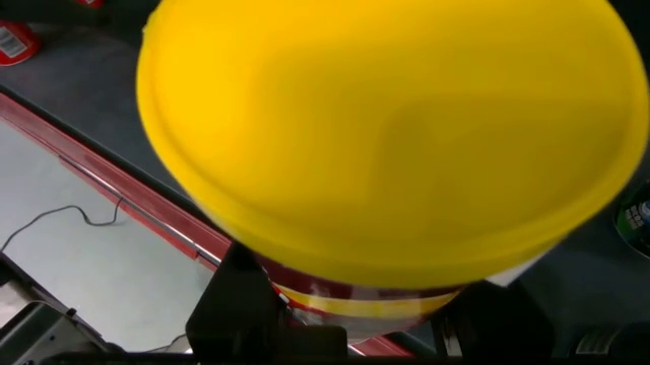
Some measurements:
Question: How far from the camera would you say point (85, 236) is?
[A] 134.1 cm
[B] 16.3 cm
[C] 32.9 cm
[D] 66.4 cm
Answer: [A]

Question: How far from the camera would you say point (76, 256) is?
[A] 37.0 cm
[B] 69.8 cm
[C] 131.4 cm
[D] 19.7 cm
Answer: [C]

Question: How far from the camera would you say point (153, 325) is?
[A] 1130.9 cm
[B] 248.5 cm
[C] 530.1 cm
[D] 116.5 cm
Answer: [D]

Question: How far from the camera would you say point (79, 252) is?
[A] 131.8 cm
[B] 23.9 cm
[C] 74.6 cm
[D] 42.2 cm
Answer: [A]

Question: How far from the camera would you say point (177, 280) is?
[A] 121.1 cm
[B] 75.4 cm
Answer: [A]

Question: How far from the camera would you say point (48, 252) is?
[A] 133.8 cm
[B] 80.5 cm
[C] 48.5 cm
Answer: [A]

